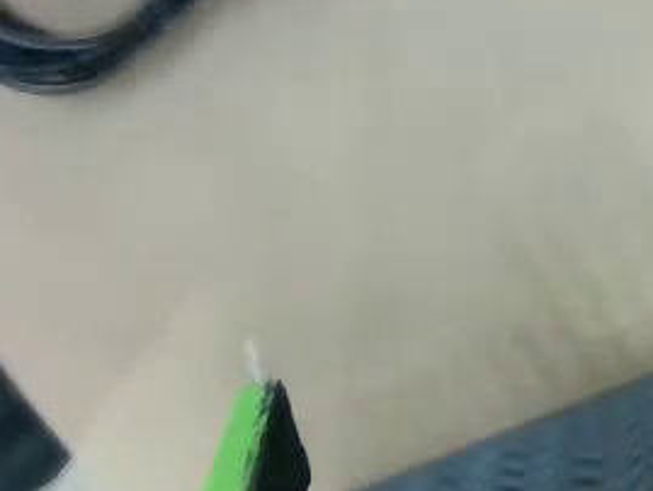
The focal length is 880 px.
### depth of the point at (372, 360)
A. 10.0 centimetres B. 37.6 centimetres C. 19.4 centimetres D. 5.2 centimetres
B

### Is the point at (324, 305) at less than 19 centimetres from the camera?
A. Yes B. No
B

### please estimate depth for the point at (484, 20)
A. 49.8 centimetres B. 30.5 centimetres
B

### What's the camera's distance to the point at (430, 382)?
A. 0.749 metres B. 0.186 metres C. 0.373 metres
C

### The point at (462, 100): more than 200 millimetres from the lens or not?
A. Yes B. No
A

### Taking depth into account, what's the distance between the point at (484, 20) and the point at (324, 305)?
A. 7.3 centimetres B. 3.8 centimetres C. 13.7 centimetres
C

